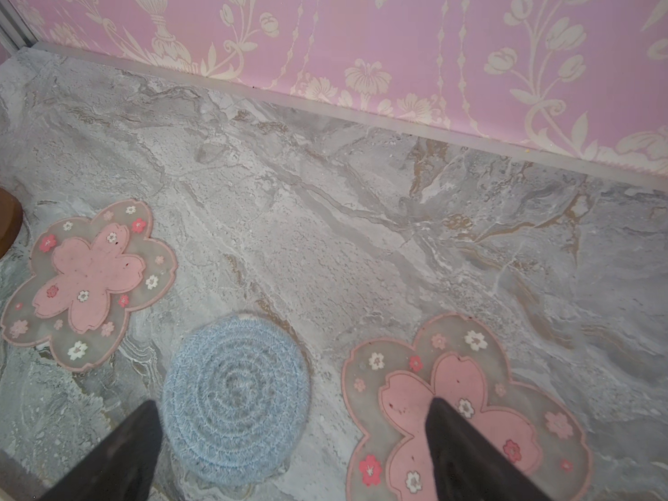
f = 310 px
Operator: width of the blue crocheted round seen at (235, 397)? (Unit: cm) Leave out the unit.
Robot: 11
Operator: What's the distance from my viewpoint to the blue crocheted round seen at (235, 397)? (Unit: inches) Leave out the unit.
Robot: 9
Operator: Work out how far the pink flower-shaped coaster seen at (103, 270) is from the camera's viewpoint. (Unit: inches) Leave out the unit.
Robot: 11
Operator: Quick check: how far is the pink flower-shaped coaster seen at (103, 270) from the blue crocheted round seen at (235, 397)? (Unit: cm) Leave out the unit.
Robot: 17
